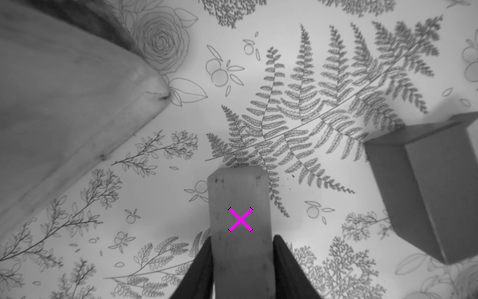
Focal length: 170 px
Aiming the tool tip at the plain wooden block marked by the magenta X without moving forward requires 0 mm to the left and 22 mm up.
